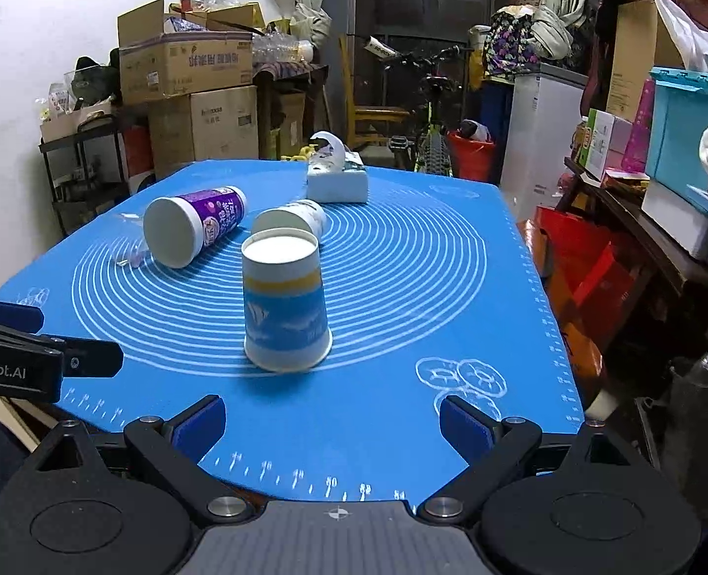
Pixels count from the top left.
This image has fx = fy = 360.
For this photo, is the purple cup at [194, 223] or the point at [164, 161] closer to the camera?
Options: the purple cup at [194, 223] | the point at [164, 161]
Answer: the purple cup at [194, 223]
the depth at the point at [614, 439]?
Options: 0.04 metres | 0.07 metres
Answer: 0.07 metres
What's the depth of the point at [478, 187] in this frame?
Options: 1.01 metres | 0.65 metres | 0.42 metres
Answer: 0.65 metres
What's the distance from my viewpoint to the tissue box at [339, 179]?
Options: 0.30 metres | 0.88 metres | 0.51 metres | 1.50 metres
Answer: 0.51 metres
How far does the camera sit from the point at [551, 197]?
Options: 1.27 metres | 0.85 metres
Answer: 1.27 metres
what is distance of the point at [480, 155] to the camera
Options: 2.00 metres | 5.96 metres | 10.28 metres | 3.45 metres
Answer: 2.00 metres
